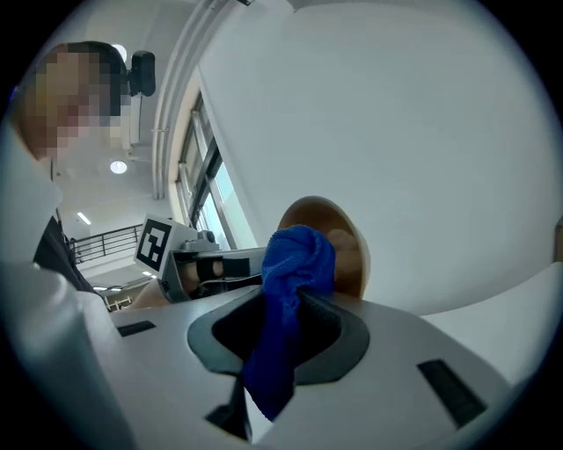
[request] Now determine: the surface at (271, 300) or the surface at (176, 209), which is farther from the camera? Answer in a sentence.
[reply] The surface at (176, 209) is further.
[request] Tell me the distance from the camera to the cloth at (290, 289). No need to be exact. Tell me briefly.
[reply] Maybe 9 cm.
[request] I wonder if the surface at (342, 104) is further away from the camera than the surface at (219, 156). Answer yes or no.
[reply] no
